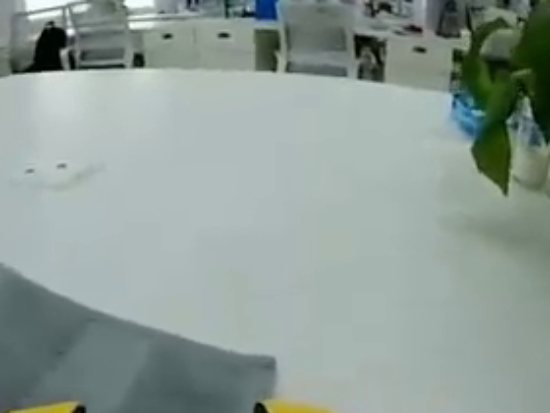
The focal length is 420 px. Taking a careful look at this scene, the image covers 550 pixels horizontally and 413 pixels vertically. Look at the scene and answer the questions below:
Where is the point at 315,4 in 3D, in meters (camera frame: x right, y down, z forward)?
(0.313, -1.221, 2.353)

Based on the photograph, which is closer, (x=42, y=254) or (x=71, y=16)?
(x=42, y=254)

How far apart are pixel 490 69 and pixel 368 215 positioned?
0.558ft

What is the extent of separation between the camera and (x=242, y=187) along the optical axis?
350 mm

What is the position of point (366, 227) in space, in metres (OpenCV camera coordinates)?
(0.069, 0.015, 0.305)

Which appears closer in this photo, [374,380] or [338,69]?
[374,380]

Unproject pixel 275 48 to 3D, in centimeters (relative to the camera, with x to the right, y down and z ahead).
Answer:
(5.0, -104.6, 264.7)

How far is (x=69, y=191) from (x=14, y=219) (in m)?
0.060

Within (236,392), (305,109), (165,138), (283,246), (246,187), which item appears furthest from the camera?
(305,109)

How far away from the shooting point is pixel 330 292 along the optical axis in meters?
0.238

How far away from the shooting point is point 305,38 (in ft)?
7.952

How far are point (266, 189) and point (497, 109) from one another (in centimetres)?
20.6

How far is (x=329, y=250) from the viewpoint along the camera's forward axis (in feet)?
0.902

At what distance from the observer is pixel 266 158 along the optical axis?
1.358ft

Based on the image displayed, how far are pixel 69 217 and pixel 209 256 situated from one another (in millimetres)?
122

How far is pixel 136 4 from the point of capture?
5824 mm

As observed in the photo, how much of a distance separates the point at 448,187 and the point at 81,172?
0.356 m

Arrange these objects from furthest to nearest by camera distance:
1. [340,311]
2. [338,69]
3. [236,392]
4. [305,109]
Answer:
[338,69] → [305,109] → [340,311] → [236,392]

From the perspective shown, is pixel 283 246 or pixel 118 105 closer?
pixel 283 246

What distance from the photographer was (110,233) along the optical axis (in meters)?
0.276

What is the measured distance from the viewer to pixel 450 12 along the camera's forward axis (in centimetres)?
273.8

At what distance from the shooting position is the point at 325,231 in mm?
297

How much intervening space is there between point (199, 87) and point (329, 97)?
0.749 feet
